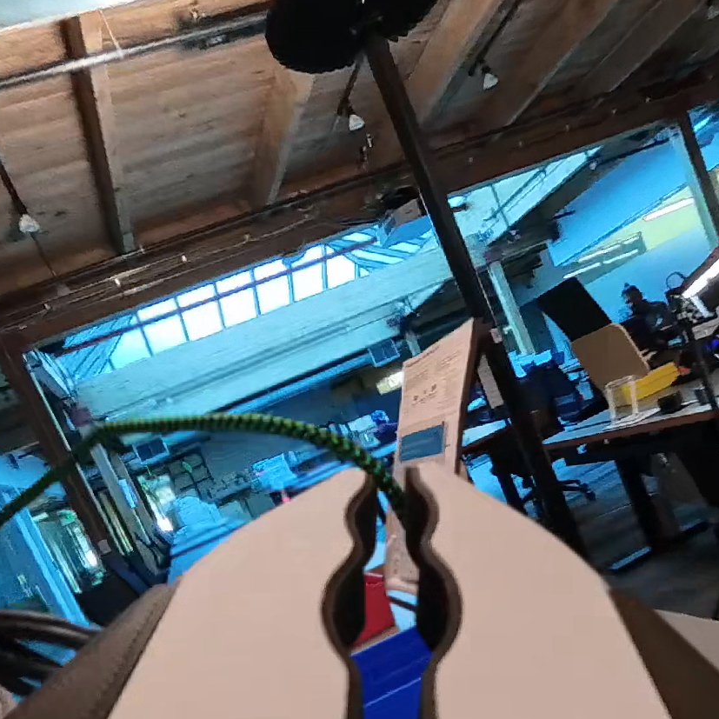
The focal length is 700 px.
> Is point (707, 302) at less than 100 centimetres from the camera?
No.
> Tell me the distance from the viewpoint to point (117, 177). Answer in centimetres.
488.1 centimetres.
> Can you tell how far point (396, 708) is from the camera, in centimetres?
72.0 centimetres.
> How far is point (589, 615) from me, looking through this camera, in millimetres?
85 millimetres.
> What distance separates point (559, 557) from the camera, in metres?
0.097 metres.
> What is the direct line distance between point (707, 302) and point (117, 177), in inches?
153.2 inches.
